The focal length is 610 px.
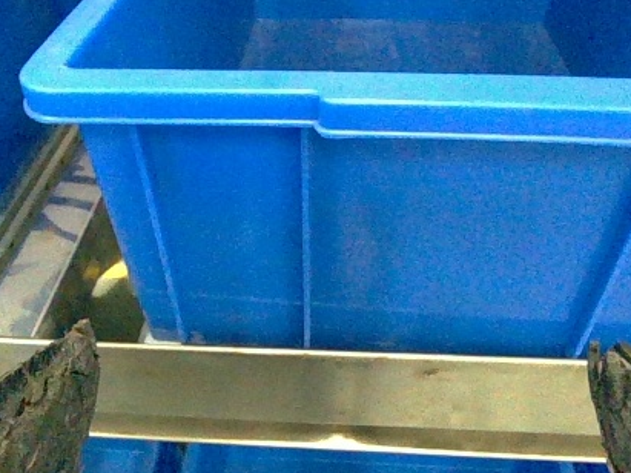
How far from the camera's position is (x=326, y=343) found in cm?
33.0

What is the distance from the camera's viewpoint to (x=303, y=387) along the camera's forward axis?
30.1cm

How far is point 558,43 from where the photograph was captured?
602 millimetres

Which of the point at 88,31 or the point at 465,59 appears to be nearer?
the point at 88,31

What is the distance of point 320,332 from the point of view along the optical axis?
12.74 inches

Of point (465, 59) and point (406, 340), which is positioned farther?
point (465, 59)

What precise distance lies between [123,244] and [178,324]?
5.6cm

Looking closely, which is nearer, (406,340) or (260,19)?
(406,340)

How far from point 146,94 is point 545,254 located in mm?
180

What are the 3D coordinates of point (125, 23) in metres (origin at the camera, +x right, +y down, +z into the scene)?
(-0.095, -0.106, 0.298)

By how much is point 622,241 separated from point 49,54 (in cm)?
24.8

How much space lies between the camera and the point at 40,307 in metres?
0.36

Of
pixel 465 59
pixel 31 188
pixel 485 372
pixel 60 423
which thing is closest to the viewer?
pixel 60 423

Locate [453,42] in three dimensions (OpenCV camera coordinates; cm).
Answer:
(14.1, -19.9, 62.6)

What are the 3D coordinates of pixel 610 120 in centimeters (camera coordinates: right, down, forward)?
(9.9, -3.9, 20.7)

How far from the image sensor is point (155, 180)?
0.838 feet

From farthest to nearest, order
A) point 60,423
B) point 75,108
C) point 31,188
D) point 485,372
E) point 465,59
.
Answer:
point 465,59
point 31,188
point 485,372
point 75,108
point 60,423

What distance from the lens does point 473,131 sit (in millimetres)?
212

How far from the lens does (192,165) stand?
0.25 m

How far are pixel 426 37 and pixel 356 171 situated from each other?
0.44 m

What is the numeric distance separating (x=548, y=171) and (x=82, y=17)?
0.21 meters

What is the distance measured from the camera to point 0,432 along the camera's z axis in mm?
74

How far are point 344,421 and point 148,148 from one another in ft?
0.56
